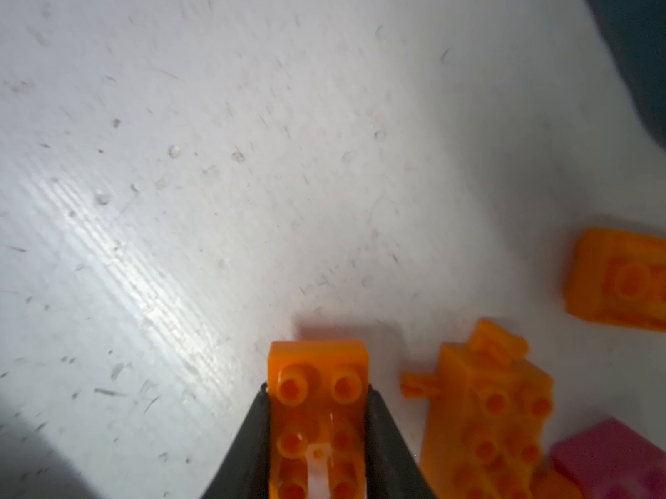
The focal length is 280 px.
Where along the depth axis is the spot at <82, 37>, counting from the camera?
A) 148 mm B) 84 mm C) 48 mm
B) 84 mm
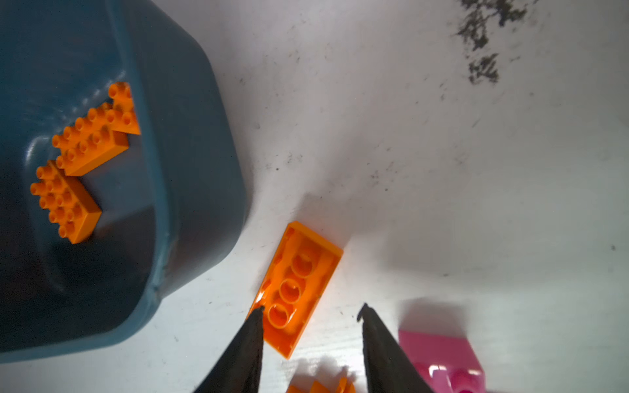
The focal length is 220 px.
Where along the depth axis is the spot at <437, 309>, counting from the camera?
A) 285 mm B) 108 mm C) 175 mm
B) 108 mm
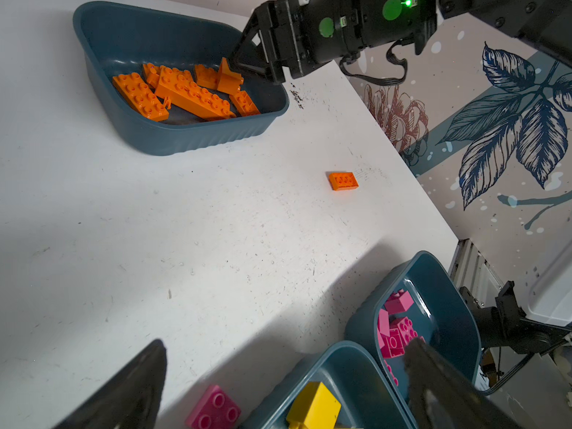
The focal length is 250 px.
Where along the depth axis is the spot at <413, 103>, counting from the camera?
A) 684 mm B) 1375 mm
A) 684 mm
